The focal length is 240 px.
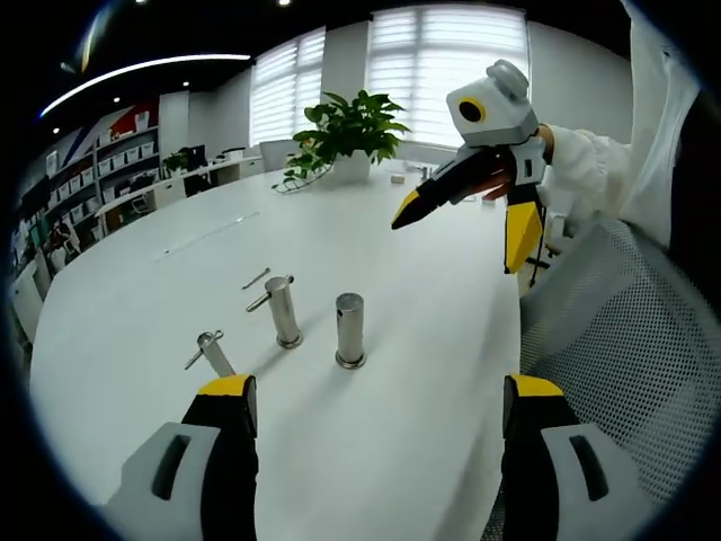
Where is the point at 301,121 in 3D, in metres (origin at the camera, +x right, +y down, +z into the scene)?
(-1.037, -2.126, 2.682)

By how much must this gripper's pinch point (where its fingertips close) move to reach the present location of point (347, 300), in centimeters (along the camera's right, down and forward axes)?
(-2.4, -4.2, 4.9)

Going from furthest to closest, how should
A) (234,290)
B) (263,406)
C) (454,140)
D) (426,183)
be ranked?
(454,140)
(234,290)
(426,183)
(263,406)

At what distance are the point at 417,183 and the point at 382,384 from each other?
2.947 feet

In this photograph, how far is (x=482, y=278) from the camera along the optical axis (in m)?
0.33

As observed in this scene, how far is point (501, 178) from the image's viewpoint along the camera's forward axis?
0.22 meters

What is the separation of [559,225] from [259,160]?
3428 mm

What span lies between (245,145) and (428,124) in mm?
3232

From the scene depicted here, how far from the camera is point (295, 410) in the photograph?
0.497ft

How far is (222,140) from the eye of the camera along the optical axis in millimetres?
3512

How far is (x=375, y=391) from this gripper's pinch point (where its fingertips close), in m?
0.07

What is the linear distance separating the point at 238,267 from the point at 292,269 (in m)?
0.09

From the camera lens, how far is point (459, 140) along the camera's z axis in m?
1.99

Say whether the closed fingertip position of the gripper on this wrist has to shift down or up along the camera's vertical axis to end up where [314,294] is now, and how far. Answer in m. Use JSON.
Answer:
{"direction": "up", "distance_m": 0.037}

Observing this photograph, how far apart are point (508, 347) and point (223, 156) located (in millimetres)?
3954

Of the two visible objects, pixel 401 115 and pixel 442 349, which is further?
pixel 401 115

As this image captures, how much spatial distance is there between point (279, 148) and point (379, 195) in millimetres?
1248

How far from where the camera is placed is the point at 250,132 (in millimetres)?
3148

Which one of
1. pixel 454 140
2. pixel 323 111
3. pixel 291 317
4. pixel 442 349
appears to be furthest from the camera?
pixel 454 140

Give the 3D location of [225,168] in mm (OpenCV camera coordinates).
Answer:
(-2083, -1482, 2589)

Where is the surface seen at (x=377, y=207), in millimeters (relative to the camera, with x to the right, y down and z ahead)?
(3, -168, 578)

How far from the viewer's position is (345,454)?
12.7 centimetres

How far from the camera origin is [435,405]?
16.4 centimetres

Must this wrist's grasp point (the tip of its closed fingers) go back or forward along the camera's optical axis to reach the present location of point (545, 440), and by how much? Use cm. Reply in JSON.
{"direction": "back", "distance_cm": 6.6}

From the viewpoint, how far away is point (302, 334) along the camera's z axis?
21.9 centimetres

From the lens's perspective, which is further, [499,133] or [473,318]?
[473,318]

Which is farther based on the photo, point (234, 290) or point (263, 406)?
point (234, 290)
